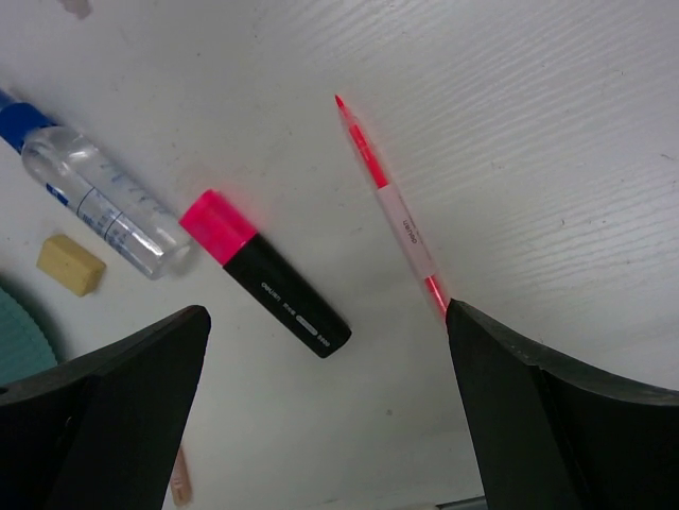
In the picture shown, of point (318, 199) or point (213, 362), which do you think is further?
point (213, 362)

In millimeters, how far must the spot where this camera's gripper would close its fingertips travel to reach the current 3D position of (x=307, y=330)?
73

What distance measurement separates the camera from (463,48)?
0.174m

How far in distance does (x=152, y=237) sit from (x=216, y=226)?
0.108 ft

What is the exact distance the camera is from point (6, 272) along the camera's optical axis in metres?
0.265

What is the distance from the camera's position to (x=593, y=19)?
16.2 cm

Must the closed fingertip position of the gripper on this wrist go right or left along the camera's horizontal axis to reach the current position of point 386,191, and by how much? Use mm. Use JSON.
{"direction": "right", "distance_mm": 26}

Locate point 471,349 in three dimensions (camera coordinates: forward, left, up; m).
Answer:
(0.122, -0.038, -0.026)

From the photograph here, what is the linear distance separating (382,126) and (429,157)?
0.083 feet

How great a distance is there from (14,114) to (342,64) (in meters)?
0.161

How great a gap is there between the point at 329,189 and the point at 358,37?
0.068 m

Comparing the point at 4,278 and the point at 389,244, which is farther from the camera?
the point at 4,278

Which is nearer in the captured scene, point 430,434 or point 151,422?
point 151,422

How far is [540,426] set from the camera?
79mm

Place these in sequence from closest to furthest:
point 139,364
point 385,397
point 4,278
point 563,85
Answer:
point 139,364 < point 563,85 < point 385,397 < point 4,278

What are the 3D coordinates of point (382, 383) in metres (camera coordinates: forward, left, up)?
(0.236, -0.023, -0.070)

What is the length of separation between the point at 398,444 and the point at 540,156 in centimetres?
17.8

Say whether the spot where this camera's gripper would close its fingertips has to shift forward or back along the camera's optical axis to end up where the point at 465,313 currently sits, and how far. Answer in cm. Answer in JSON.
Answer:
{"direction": "back", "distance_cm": 2.1}

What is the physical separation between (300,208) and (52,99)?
0.475ft

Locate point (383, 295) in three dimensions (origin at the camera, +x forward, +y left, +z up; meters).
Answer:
(0.218, -0.022, -0.020)

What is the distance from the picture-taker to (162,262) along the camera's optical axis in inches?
8.36

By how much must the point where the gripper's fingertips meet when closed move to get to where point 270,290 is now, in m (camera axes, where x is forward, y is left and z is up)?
(0.064, 0.031, 0.003)

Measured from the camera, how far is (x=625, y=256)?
18.8cm

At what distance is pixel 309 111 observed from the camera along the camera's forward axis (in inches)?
7.64

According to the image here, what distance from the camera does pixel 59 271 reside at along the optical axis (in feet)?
0.795

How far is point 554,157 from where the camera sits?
0.180 metres

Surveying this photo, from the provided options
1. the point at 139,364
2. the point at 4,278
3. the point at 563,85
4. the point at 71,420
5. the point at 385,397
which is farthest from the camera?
the point at 4,278
